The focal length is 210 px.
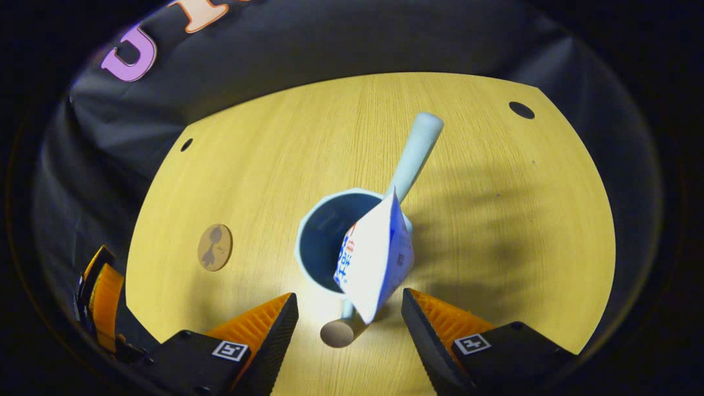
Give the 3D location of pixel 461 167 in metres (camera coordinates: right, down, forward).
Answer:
(0.137, -0.045, 0.234)

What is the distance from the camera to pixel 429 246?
20.0cm

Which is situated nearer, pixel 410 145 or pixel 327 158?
pixel 410 145

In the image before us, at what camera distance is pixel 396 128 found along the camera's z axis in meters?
0.289

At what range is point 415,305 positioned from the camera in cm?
11.4

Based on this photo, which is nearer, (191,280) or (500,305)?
(500,305)

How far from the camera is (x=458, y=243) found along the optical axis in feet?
0.634

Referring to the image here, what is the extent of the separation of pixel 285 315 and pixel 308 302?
0.107m

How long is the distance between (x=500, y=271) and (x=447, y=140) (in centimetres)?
20.0

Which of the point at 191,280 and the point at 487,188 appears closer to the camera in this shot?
the point at 487,188

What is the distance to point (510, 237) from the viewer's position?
0.178 m

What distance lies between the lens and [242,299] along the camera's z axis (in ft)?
0.703

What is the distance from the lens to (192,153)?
426 mm

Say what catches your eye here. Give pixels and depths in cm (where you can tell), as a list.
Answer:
- light toothbrush [415, 154]: 9.7 cm
- pale blue cup [327, 242]: 16.4 cm
- round brown coaster [215, 246]: 26.0 cm
- yellow desktop [483, 242]: 18.6 cm
- white toothpaste tube [376, 261]

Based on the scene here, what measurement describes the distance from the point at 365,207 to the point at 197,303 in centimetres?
32.0

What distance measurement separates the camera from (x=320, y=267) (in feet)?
0.450

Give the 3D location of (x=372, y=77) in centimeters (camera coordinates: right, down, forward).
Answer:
(4.6, -30.2, 38.4)

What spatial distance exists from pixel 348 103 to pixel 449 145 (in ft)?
0.666
